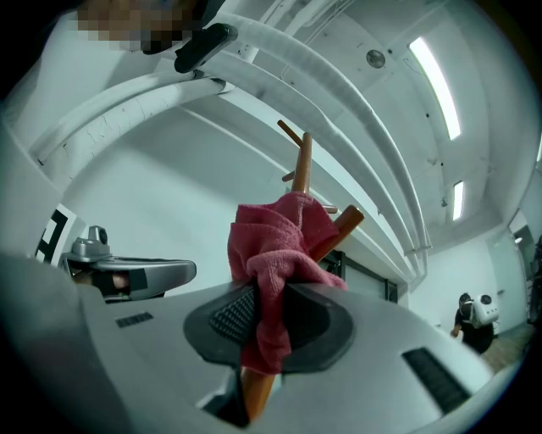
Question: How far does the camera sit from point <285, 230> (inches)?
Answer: Approximately 4.2 in.

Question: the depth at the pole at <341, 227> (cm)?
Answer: The depth is 11.1 cm.

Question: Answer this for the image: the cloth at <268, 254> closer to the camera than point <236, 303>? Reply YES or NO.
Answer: NO.

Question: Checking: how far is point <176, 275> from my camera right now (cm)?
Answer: About 10.4 cm.

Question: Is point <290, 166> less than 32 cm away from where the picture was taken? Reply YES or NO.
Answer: NO.

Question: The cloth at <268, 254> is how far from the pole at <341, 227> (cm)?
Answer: Estimated: 7.3 cm.

